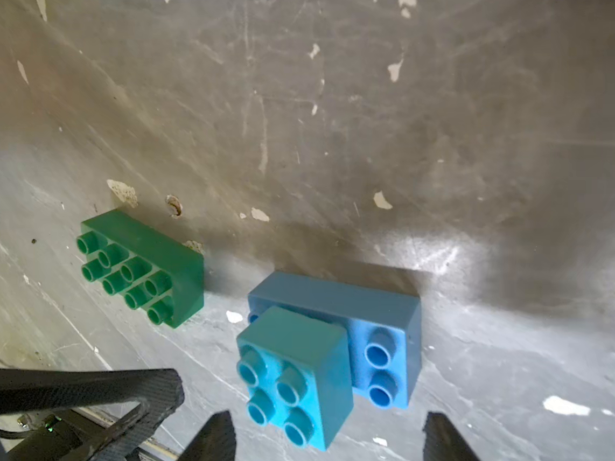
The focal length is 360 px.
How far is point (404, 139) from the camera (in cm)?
11.5
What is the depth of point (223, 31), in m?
0.131
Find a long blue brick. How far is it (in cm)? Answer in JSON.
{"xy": [379, 316], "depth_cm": 12.2}
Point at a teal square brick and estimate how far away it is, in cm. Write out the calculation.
Position in the image: (293, 350)
Edge pixels: (242, 379), (351, 379)
Size in the image = 351 - 242 = 109 px
Real size: about 3.6 cm
Distance from the camera = focal length * real size / size in the image = 360 * 3.6 / 109 = 11.9 cm
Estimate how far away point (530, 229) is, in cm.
10.8
